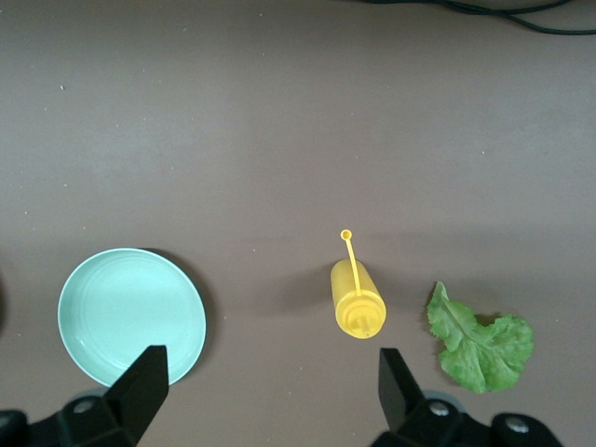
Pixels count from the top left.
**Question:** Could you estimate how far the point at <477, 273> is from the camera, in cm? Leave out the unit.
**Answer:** 46.9

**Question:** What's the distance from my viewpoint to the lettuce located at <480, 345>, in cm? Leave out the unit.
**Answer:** 46.8

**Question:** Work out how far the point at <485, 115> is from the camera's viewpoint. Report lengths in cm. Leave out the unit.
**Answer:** 44.4

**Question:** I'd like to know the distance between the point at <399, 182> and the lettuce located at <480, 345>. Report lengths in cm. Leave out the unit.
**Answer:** 23.8

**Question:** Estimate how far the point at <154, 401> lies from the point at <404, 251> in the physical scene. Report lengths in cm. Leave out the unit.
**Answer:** 38.6

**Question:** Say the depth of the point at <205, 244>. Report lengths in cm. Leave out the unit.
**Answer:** 47.9

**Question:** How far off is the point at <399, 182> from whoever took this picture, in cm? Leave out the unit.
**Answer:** 45.8

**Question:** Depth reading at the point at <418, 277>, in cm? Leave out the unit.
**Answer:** 47.3

